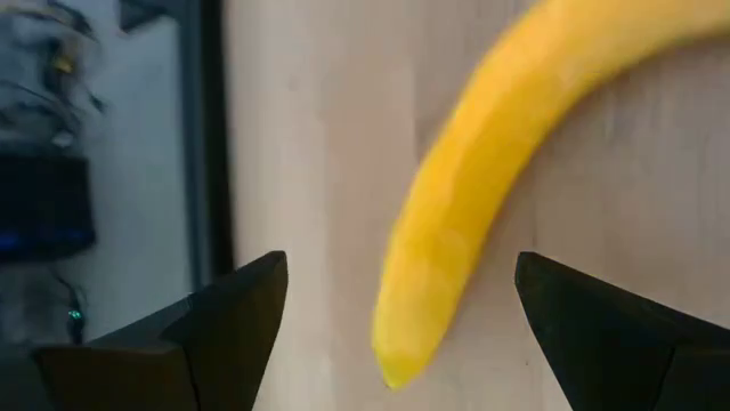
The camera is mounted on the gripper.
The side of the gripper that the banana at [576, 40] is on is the right.
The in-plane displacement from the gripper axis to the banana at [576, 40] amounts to 49 mm to the right and 65 mm up.
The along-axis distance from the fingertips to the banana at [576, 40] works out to 17 mm.
